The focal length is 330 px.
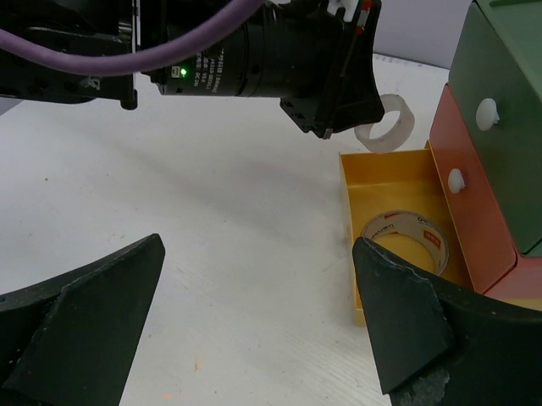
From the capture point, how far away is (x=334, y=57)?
218 millimetres

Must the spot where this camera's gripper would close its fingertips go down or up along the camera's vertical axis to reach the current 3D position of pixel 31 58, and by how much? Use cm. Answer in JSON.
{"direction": "up", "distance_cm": 8.1}

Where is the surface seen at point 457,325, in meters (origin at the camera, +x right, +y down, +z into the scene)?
(0.039, 0.025, 0.069)

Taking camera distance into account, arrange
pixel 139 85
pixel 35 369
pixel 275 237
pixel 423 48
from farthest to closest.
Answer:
pixel 139 85 → pixel 423 48 → pixel 275 237 → pixel 35 369

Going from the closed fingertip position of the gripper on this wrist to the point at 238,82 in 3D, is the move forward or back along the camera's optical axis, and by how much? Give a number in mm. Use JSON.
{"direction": "forward", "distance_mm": 62}

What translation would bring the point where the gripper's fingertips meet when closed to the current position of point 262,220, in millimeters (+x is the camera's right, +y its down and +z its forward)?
(-5, -1, 274)

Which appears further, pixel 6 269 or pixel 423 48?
pixel 423 48

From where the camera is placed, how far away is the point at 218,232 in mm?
422

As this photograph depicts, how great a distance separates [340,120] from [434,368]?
229mm

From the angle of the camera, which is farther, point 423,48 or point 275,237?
point 423,48

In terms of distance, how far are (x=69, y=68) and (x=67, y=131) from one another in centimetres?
53.0

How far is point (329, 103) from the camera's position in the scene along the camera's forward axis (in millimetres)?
240

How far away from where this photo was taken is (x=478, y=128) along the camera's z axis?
24.7 centimetres

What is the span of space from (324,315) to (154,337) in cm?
18.4

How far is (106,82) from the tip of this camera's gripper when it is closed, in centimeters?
12.3

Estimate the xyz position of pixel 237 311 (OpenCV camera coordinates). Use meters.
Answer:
(-0.037, 0.113, 0.360)

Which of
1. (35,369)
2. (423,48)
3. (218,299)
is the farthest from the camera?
(423,48)

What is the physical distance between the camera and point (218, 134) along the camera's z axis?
528 mm

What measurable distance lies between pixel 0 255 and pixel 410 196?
21.65 inches

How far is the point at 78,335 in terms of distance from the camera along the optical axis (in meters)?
0.086

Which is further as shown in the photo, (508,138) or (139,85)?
(139,85)

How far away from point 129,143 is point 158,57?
458 millimetres

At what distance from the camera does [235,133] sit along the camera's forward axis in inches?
20.62

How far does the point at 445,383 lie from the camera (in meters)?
0.074

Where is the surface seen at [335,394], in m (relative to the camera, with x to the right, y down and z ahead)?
(0.059, 0.172, 0.302)

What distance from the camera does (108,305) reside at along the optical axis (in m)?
0.101

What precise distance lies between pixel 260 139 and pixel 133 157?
204 mm
